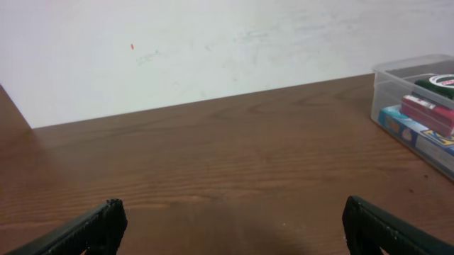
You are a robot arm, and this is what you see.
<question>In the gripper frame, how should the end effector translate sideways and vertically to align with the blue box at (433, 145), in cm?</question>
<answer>The gripper should go 27.9 cm to the right and 8.6 cm down.</answer>
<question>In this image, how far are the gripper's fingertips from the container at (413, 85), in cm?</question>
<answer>35.0 cm.</answer>
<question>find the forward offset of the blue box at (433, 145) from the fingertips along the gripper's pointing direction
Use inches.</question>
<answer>Close to 7.8 in.</answer>
